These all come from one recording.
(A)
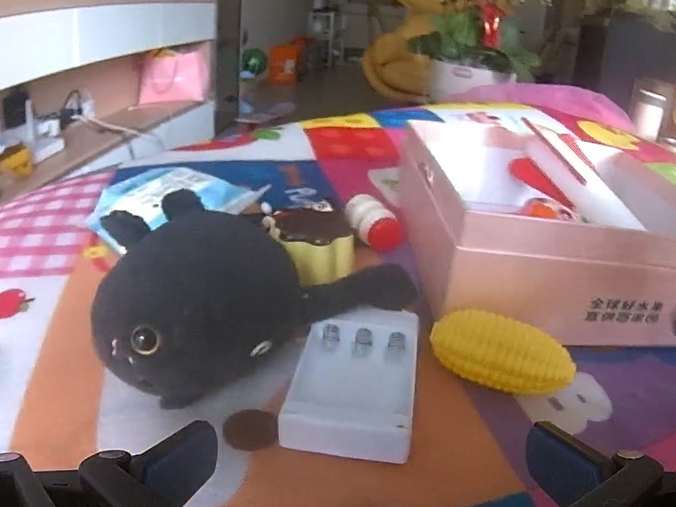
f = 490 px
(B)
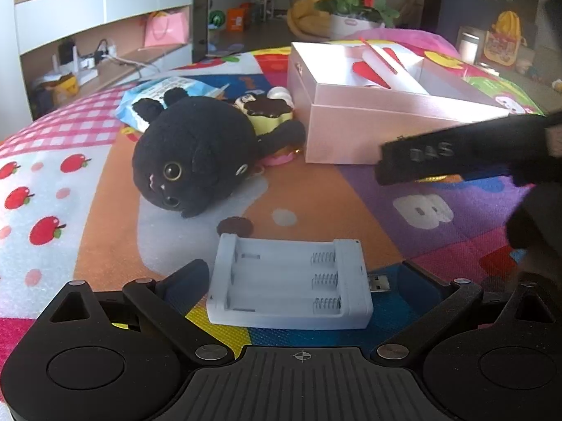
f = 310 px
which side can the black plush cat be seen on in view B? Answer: Left.
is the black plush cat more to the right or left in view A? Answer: Left.
